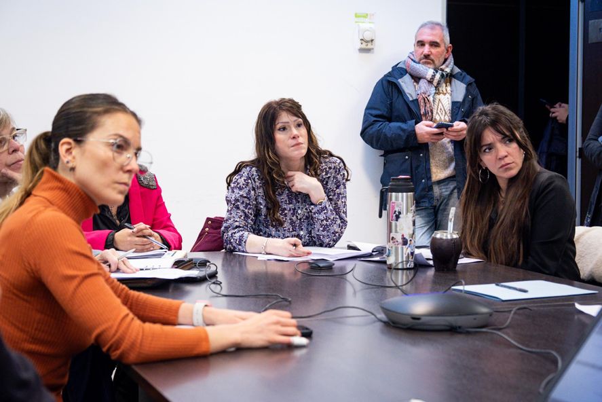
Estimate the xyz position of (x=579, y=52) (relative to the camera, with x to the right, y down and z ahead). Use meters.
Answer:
(2.01, -1.07, 4.76)

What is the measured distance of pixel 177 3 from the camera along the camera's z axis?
3.91 meters

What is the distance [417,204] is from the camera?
3.82 m

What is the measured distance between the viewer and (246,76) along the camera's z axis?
406 cm

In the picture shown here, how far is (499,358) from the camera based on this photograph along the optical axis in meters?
1.13

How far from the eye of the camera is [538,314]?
1.43m

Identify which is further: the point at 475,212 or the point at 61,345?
the point at 475,212

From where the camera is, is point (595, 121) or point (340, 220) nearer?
point (340, 220)

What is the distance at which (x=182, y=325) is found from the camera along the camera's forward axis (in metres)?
1.37

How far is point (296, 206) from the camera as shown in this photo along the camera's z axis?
2730 millimetres

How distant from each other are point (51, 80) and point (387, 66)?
6.75 feet

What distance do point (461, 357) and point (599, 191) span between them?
9.52 feet

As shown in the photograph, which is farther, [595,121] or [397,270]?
[595,121]

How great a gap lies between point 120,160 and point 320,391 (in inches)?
24.2

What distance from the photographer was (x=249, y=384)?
3.36ft

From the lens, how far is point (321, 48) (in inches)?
164

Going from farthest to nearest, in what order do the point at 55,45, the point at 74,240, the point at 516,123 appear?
the point at 55,45 → the point at 516,123 → the point at 74,240

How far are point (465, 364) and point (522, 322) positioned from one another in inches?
12.6

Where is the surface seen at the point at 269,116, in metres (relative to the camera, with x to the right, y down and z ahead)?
(-0.13, -0.36, 2.79)

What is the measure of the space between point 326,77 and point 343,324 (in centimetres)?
301

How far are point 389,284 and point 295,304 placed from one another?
351mm

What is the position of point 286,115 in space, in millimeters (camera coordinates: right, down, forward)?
(-63, -360, 2773)

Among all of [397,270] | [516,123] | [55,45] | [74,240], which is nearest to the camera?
[74,240]
